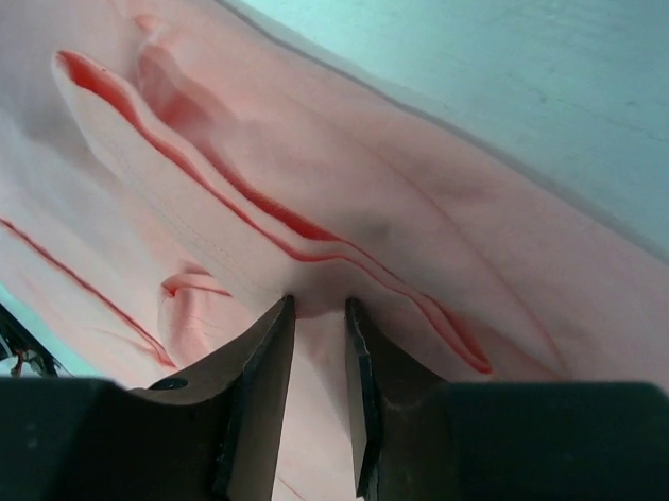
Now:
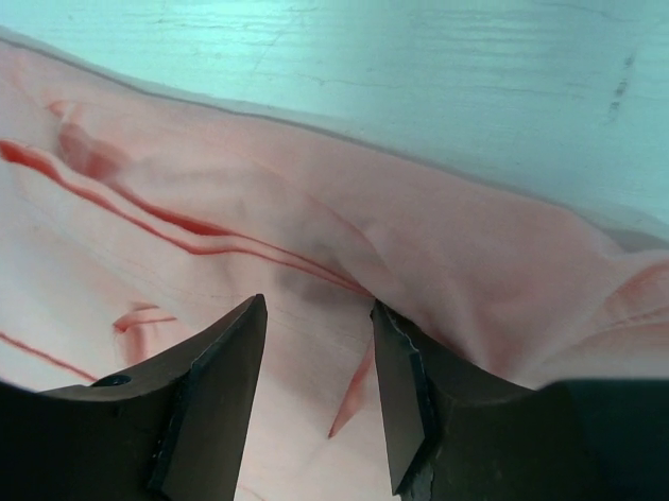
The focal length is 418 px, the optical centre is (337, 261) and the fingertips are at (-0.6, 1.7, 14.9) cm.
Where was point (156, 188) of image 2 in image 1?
[262, 168]
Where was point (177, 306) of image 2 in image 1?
[246, 295]
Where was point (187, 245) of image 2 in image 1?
[287, 246]
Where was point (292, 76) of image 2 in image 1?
[499, 77]
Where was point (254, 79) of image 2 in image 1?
[439, 62]
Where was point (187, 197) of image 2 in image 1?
[298, 189]
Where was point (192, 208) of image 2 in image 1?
[300, 202]
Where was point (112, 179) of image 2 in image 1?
[202, 135]
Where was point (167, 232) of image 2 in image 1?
[265, 226]
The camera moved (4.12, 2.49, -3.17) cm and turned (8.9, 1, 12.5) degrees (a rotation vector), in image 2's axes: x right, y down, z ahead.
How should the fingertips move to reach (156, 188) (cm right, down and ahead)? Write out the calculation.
In image 1: (262, 168)
Lens distortion: small
With the camera's turn undone = (262, 168) rotated by (-8.9, -1, -12.5) degrees = (245, 252)
Disparity in x = 245 − 156 = 89 px
Pixels from centre = 245 − 337 = -92 px
Depth = (focal length × move right − pixels from centre × move ahead) / disparity = (418 × 4.12 − (-92) × (-3.17)) / 89 = (1722.16 − 291.64) / 89 = 1430.52 / 89 = 16.1 cm
Right of the camera = (x − centre x) × depth / focal length = (156 − 337) × 16.1 / 418 = -7.0 cm
Down from the camera = (y − centre y) × depth / focal length = (188 − 261) × 16.1 / 418 = -2.8 cm
From the fingertips = (right, down, depth) − fingertips = (-7.0, -2.8, 16.1) − (-0.6, 1.7, 14.9) = (-6.4, -4.5, 1.2) cm
Would the fingertips close on that exact spot? no
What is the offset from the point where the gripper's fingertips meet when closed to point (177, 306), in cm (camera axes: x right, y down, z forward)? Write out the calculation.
In image 1: (246, 295)
Lens distortion: small
With the camera's turn undone = (246, 295) rotated by (-8.9, -1, -12.5) degrees = (253, 382)
Disparity in x = 253 − 177 = 76 px
Pixels from centre = 253 − 337 = -84 px
Depth = (focal length × move right − pixels from centre × move ahead) / disparity = (418 × 4.12 − (-84) × (-3.17)) / 76 = (1722.16 − 266.28) / 76 = 1455.88 / 76 = 19.2 cm
Right of the camera = (x − centre x) × depth / focal length = (177 − 337) × 19.2 / 418 = -7.3 cm
Down from the camera = (y − centre y) × depth / focal length = (306 − 261) × 19.2 / 418 = 2.1 cm
From the fingertips = (right, down, depth) − fingertips = (-7.3, 2.1, 19.2) − (-0.6, 1.7, 14.9) = (-6.7, 0.4, 4.3) cm
Would the fingertips close on that exact spot? no
